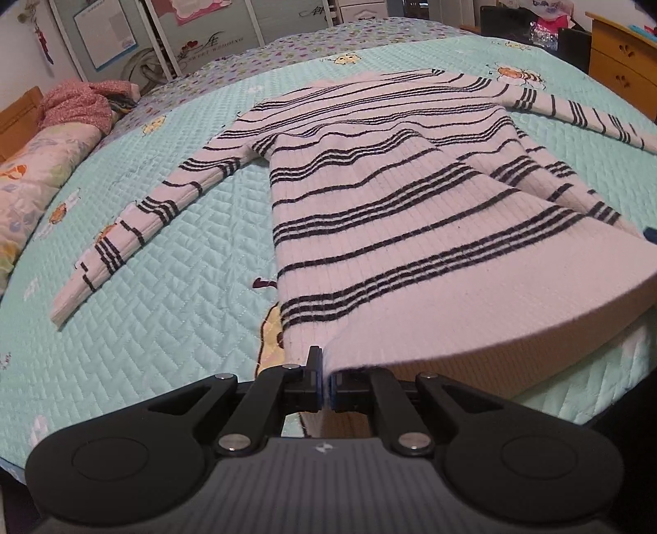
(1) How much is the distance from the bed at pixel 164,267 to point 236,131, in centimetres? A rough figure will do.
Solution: It comes to 27 centimetres.
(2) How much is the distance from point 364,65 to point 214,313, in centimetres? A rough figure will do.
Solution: It comes to 68 centimetres.
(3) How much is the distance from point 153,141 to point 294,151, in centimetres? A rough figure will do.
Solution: It comes to 50 centimetres.
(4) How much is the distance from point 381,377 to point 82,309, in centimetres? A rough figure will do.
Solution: It comes to 38 centimetres.
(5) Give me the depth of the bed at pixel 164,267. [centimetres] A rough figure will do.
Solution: Estimated at 30 centimetres.
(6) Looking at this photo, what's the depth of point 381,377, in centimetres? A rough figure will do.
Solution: It's roughly 9 centimetres from the lens.
